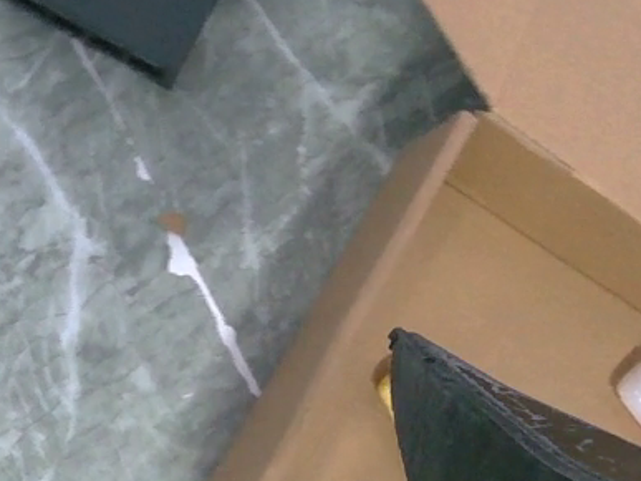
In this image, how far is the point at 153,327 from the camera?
27.3 cm

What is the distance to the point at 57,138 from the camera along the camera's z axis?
0.875 feet

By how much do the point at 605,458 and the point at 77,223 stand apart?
222 millimetres

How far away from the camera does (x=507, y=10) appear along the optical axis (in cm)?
26.0

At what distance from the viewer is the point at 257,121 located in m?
0.29

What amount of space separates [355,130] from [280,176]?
1.47 inches

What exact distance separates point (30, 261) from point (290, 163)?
11.0cm

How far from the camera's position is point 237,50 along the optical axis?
290 mm

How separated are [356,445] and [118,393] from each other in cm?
9.8

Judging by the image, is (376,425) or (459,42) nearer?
(459,42)

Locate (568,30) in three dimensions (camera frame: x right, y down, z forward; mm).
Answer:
(86, -74, 272)

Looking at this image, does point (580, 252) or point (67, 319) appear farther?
point (580, 252)

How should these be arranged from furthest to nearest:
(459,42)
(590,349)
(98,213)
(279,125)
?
(590,349)
(279,125)
(98,213)
(459,42)

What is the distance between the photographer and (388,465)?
29.5cm

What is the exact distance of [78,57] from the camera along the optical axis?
27.1 cm

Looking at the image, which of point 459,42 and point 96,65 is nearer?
point 459,42

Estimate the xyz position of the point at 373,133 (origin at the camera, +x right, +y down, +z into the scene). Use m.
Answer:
(0.020, -0.044, 0.305)

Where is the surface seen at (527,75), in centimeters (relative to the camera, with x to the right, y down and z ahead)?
(6.9, -5.6, 26.0)

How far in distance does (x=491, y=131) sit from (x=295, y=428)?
0.12m

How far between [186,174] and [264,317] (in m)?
0.07

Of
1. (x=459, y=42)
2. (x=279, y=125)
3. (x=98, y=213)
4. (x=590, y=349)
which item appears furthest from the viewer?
(x=590, y=349)

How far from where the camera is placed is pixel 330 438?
0.29 metres

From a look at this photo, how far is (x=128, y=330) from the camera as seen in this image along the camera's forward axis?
0.27 m
